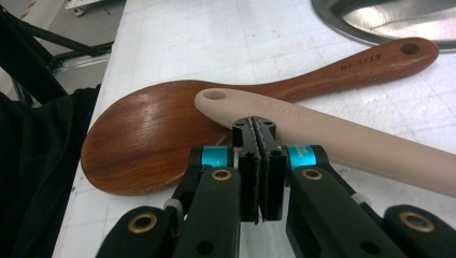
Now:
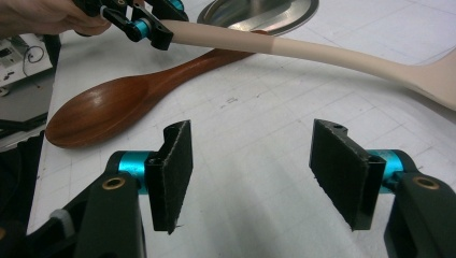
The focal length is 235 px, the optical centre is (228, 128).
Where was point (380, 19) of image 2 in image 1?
out of view
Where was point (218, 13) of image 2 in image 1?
out of view
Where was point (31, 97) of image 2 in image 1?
[101, 22]
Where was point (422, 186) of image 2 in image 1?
on the gripper
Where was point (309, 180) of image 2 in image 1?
out of view
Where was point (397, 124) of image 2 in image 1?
out of view
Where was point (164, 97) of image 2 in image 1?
hidden
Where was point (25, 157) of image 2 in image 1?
[77, 114]
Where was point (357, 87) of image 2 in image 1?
out of view
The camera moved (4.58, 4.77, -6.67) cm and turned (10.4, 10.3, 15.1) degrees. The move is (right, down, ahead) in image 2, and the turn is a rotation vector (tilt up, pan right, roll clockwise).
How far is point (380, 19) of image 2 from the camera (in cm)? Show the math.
Match in image 1: out of view, so can't triangulate
Estimated depth ≈ 22.0 cm
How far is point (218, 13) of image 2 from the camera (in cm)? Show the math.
Match in image 1: out of view, so can't triangulate
Estimated depth ≈ 29.7 cm
